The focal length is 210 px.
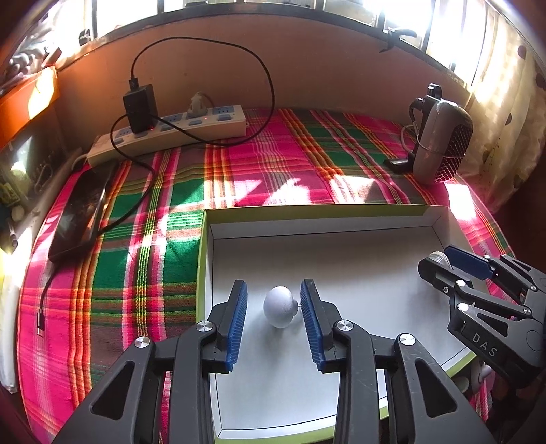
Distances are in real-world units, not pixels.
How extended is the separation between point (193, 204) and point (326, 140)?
0.215 meters

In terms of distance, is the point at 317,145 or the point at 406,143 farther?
the point at 406,143

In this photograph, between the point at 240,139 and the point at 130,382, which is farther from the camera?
the point at 240,139

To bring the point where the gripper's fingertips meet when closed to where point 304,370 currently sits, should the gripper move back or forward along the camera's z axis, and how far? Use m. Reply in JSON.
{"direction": "back", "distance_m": 0.019}

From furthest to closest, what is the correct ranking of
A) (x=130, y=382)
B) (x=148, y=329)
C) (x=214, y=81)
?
(x=214, y=81)
(x=148, y=329)
(x=130, y=382)

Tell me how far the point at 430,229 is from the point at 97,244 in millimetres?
355

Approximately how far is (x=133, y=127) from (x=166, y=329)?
0.904 feet

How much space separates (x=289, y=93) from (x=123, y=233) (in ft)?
1.200

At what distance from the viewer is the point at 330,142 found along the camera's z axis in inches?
11.24

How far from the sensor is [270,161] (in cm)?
23.8

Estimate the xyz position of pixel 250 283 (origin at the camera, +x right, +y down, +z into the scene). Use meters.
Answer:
(-0.015, 0.037, 0.146)

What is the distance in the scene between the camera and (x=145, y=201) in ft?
0.626

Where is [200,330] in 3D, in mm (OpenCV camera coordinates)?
(-29, 39, 75)

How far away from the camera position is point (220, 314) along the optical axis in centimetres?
8.8

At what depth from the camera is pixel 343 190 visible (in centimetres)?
21.5

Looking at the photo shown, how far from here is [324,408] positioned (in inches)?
3.74

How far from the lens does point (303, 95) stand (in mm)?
347

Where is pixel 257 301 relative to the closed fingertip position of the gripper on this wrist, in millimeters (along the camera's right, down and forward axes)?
(-10, 12, 7)

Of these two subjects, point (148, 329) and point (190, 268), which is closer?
point (148, 329)

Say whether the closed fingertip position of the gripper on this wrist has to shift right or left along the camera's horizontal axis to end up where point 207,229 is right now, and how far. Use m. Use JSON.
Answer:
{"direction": "left", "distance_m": 0.045}

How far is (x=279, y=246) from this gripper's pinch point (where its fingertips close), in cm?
4.3

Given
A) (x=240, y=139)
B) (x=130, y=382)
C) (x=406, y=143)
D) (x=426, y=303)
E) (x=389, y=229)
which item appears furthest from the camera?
(x=406, y=143)

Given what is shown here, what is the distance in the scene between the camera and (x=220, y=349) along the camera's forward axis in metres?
0.070

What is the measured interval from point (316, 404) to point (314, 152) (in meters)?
0.271

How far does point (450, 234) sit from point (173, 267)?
269mm

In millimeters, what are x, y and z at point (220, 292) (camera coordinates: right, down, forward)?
(-36, 42, 140)

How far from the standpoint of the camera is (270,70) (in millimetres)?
299
